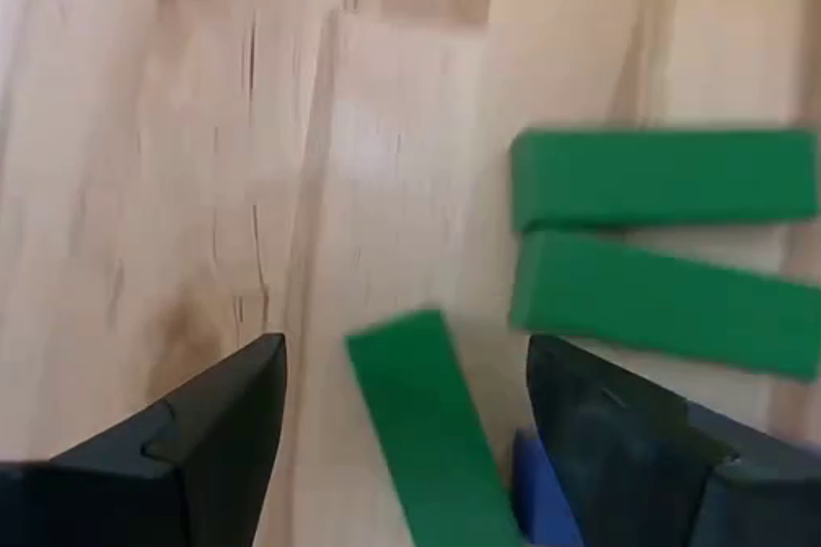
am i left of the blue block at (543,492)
yep
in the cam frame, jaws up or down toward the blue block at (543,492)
down
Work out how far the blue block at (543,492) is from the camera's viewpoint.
125 mm
